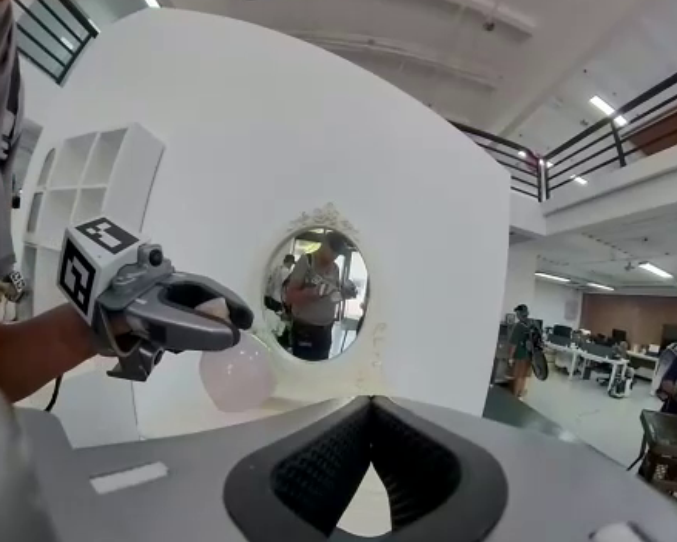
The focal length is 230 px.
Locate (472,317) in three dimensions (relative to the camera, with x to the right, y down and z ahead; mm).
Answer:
(642, 224, 996)

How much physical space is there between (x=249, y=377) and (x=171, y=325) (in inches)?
3.44

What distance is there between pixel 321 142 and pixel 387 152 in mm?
310

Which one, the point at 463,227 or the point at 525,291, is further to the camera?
the point at 525,291

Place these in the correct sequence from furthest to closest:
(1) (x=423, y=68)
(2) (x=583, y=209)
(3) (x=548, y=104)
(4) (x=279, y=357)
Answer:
(1) (x=423, y=68) → (3) (x=548, y=104) → (2) (x=583, y=209) → (4) (x=279, y=357)

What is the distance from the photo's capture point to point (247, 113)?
1.025 metres

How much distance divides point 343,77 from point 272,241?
917 mm

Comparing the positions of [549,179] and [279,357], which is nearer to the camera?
[279,357]

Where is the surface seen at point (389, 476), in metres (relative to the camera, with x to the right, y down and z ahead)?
(0.020, 0.092, 0.082)

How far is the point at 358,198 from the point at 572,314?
5244 millimetres

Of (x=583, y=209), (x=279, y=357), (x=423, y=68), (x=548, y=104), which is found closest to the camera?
(x=279, y=357)

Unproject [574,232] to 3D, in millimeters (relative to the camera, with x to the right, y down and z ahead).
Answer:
(2713, -487, 1898)

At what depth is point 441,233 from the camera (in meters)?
1.005

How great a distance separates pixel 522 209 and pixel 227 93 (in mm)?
3188

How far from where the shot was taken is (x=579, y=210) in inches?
68.95

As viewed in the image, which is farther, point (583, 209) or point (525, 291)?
point (525, 291)

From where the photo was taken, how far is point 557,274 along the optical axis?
3040 millimetres

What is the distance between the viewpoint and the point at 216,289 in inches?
9.64

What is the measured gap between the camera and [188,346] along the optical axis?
0.193m

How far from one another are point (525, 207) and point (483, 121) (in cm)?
223.6

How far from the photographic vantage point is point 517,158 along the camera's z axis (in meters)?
2.549

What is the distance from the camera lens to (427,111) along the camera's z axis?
1018 millimetres

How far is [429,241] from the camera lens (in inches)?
39.57
